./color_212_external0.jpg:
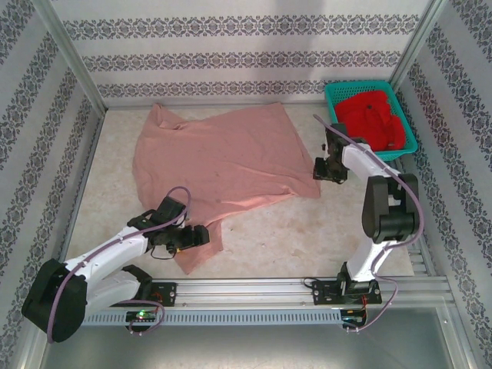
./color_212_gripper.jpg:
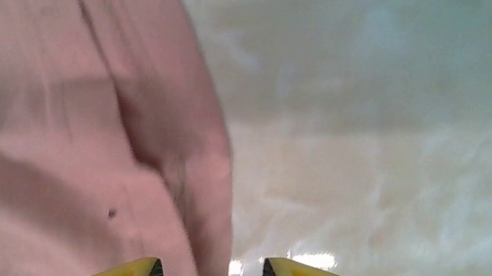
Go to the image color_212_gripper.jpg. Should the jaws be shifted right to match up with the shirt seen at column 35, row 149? No
